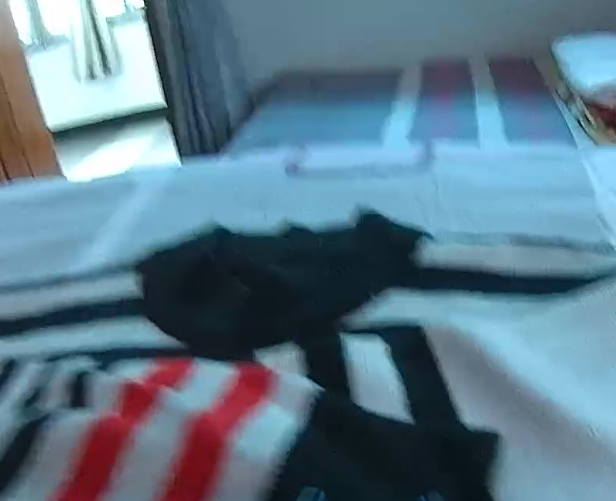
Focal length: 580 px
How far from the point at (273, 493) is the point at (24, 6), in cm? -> 417.1 cm
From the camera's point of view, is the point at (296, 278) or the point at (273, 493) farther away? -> the point at (296, 278)
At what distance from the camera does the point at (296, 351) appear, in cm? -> 24.1 cm
